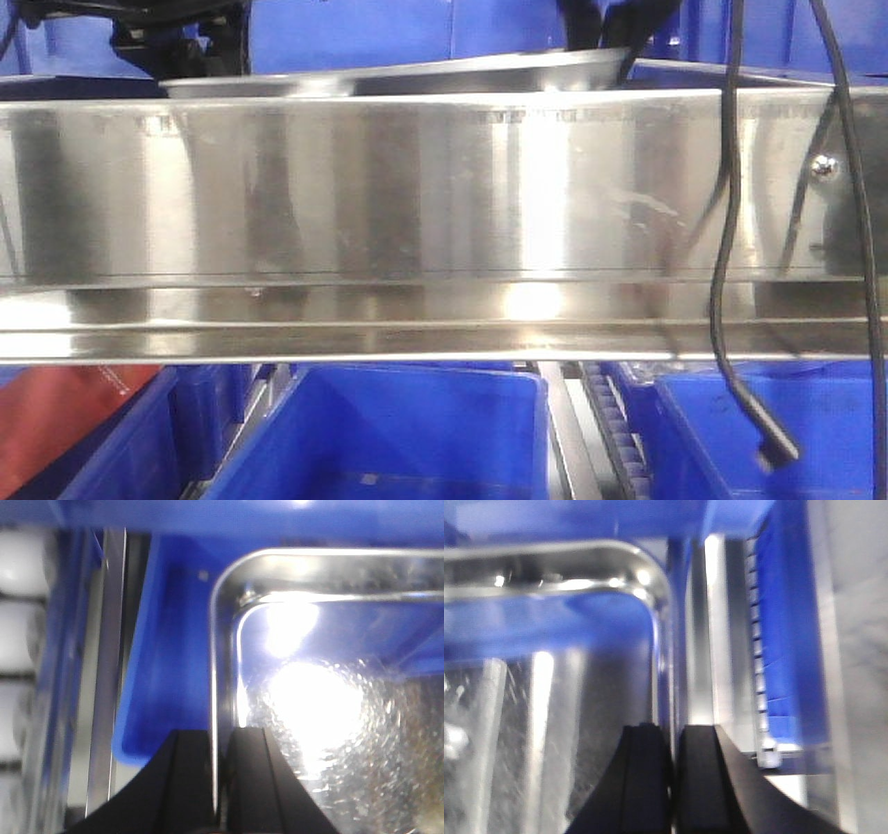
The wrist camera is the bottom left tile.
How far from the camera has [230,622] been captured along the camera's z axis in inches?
6.25

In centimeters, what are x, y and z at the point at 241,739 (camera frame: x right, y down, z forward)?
(0.8, 2.6, 10.2)

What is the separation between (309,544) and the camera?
0.586 feet

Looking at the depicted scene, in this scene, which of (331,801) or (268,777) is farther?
(331,801)

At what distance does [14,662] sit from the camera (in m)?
0.17

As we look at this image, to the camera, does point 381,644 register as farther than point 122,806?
Yes

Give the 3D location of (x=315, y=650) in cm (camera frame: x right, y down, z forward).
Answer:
(4.9, 0.0, 16.8)

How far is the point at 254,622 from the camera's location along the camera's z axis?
0.16m

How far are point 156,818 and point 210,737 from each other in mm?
40

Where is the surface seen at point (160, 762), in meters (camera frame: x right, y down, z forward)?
(-0.014, 0.029, 0.091)

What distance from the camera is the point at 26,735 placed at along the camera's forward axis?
16.7cm

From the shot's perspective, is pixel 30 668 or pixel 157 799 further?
pixel 30 668

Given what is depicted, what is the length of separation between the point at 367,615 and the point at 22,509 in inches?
6.37

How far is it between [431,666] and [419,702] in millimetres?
20

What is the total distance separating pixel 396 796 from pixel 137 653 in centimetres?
38.7

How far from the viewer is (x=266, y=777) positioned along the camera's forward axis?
8.6cm

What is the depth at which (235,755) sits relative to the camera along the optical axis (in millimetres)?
95

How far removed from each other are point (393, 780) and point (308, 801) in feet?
0.33

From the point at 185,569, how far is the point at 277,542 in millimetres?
633

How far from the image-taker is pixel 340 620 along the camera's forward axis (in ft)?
0.55

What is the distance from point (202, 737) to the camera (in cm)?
10.6
